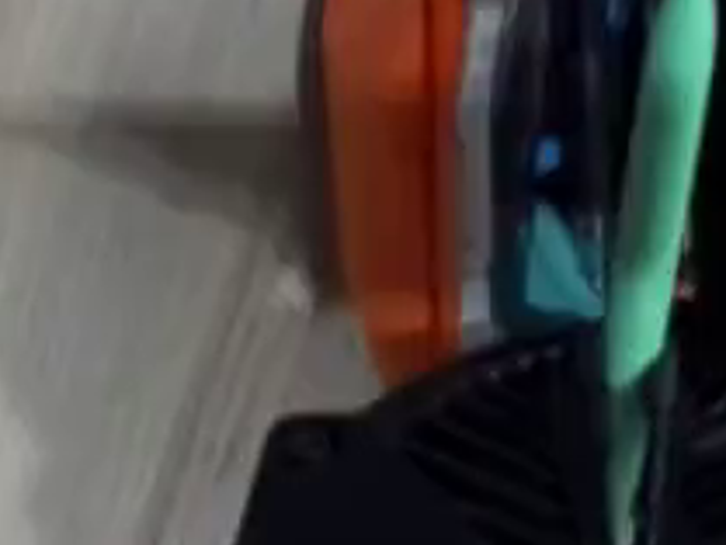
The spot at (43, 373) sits 11 in from the camera.
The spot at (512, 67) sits 10 in from the camera.
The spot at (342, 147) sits 9 in from the camera.
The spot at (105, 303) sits 11 in from the camera.
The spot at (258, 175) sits 11 in from the camera.
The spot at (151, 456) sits 12 in from the camera.
